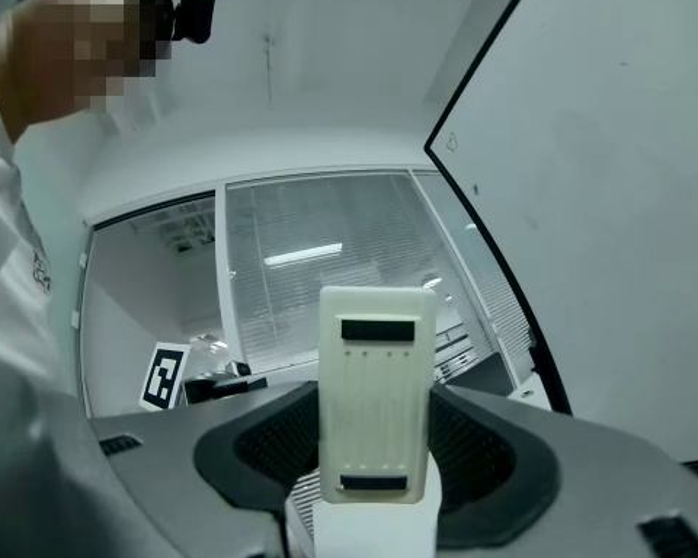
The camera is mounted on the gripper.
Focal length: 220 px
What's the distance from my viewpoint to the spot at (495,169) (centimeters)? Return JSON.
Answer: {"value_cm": 36.6}
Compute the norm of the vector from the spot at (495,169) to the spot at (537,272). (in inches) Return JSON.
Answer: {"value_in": 9.0}
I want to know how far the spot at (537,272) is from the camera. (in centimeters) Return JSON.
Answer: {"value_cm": 32.9}
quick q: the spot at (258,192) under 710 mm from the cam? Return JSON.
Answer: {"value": false}
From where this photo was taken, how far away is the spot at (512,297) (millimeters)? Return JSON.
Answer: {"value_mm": 1181}
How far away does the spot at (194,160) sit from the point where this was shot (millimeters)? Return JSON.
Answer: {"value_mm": 1234}
